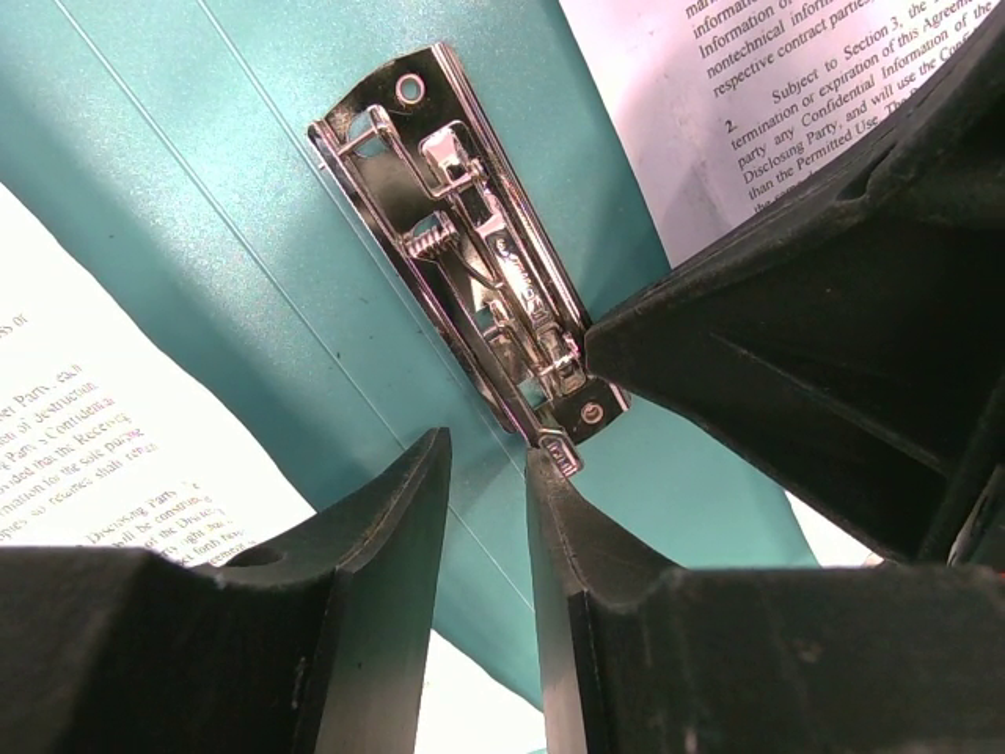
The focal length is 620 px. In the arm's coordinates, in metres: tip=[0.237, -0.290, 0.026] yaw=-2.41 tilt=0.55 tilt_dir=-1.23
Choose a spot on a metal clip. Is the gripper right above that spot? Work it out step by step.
Metal clip: at (410, 148)
Spot straight below the gripper: (473, 444)
Gap right in the picture ≈ -0.012 m
Gap up in the picture ≈ 0.072 m
Picture right, in the arm's axes = (cos(yaw), sin(yaw)) = (cos(-2.41), sin(-2.41)) = (-0.744, -0.668)
Picture up, in the arm's axes = (-sin(yaw), cos(yaw)) = (0.668, -0.744)
Move = gap right × picture right + gap up × picture up = -0.012 × (-0.744, -0.668) + 0.072 × (0.668, -0.744) = (0.057, -0.046) m
Goal = tip + move = (0.237, -0.290) + (0.057, -0.046) = (0.294, -0.336) m
Length of the move = √(0.057² + (-0.046)²) = 0.073 m
Lined up (within 0.02 m)? 0.073 ≥ 0.02, so no
